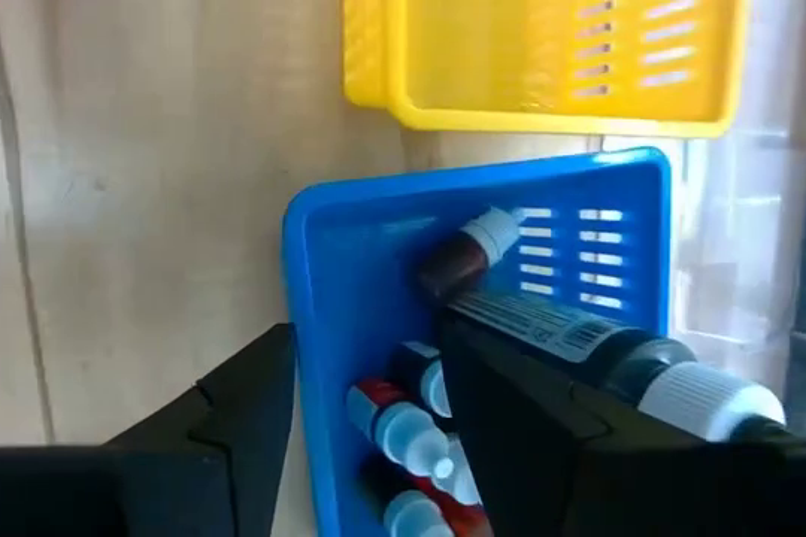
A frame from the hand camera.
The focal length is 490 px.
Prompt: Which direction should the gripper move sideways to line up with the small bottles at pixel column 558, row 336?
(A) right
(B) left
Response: A

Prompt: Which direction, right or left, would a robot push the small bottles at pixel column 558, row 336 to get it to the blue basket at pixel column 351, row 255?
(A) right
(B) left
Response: B

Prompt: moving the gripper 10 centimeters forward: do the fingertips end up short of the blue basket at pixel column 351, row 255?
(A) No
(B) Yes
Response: A

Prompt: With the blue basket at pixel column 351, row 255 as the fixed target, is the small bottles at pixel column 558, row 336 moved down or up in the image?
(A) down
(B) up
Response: B

